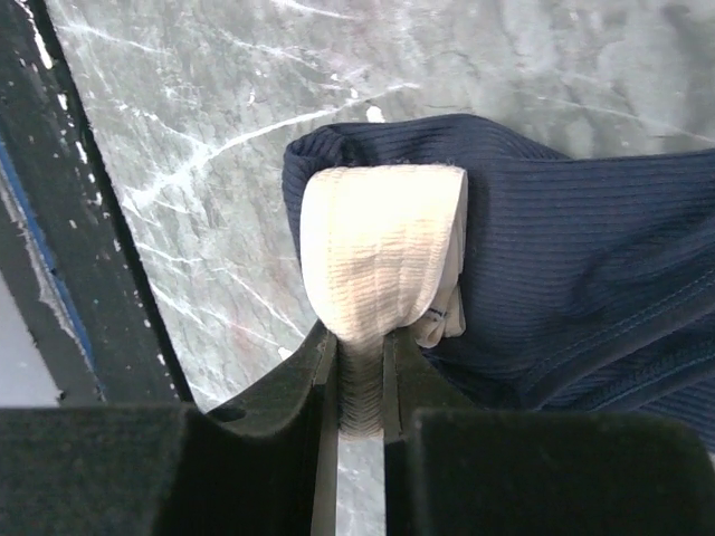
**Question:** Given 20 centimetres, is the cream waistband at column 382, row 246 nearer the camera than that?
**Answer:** Yes.

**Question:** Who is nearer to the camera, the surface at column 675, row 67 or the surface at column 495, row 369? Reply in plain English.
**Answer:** The surface at column 675, row 67 is the nearer one.

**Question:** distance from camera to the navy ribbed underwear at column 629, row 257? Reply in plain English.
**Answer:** Approximately 11.5 centimetres.

